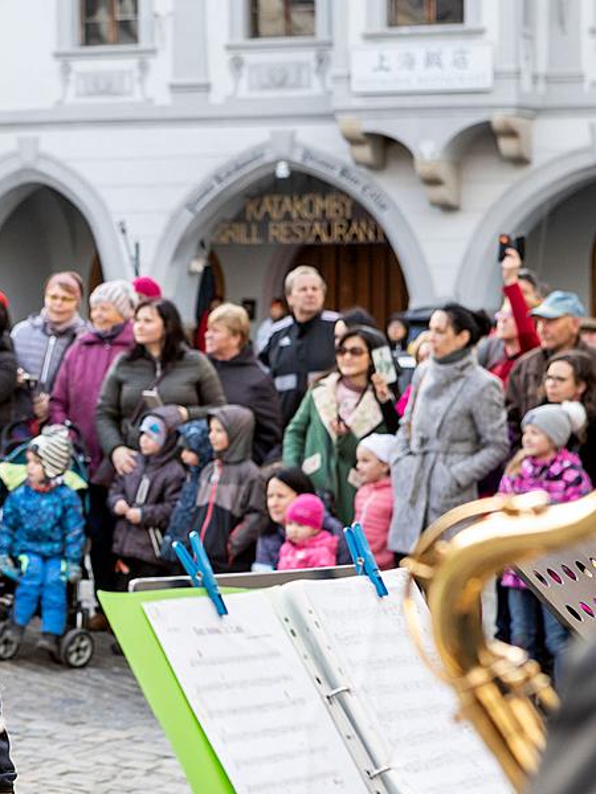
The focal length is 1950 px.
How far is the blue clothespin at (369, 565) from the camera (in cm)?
337.7
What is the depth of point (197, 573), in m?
3.143
